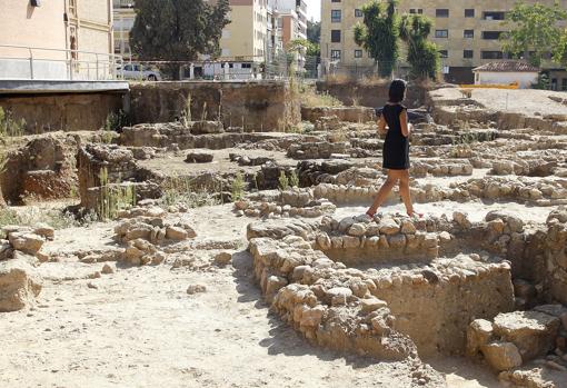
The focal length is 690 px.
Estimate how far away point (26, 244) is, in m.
6.383
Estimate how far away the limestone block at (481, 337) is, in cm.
605.9
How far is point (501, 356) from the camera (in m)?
5.723
